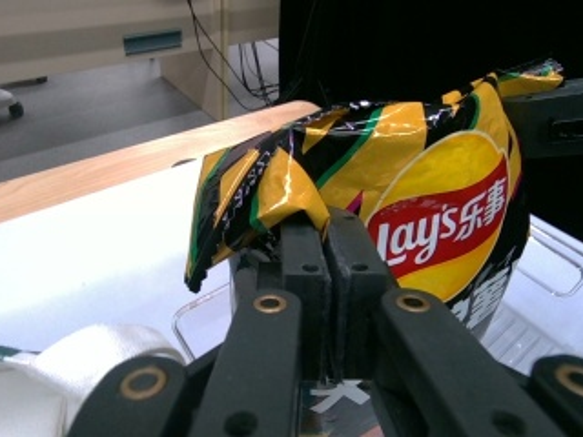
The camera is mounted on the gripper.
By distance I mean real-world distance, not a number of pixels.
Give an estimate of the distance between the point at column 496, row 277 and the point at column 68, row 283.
295 millimetres

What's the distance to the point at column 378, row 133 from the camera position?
119 millimetres

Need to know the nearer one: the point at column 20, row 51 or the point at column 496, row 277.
the point at column 496, row 277

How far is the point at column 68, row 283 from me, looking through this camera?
303 millimetres

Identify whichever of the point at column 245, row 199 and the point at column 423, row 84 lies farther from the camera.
the point at column 423, row 84

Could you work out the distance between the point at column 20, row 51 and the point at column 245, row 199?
1373 millimetres

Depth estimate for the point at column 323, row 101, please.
1485 millimetres

